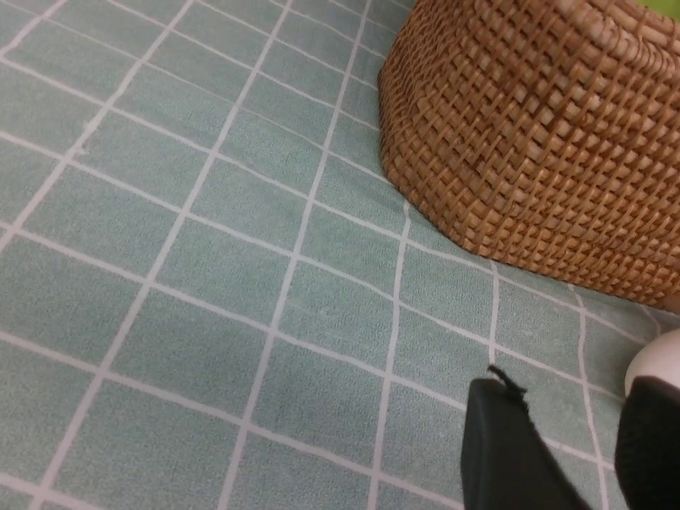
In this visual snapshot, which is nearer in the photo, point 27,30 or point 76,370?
point 76,370

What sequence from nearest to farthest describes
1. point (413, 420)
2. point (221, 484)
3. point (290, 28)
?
point (221, 484) → point (413, 420) → point (290, 28)

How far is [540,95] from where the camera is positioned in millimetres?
266

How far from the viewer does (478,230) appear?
1.003ft

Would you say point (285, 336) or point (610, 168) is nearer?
point (285, 336)

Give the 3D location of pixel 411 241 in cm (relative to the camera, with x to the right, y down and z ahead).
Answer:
(3.4, -0.7, 30.6)

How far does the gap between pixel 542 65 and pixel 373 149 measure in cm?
10.5

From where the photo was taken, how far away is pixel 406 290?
0.281 meters

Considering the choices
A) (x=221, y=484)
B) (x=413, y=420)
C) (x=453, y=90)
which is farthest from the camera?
(x=453, y=90)

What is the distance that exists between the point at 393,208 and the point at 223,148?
0.087m

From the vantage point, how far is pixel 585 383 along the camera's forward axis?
29.1 centimetres

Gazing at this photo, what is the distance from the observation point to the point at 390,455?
0.224m

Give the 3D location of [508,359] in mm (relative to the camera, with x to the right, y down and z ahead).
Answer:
(73, 45, 280)

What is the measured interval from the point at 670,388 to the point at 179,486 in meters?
0.136

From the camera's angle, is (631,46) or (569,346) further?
(569,346)

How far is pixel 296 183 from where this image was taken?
0.299m

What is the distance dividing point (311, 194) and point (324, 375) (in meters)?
0.097

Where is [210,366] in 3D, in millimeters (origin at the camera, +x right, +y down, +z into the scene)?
(-44, 38, 217)

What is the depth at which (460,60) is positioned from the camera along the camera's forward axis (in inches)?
11.47

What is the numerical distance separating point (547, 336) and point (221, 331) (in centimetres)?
15.7

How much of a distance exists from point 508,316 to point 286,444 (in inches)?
5.28

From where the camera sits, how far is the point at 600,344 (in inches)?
12.32

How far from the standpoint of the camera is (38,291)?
209 mm
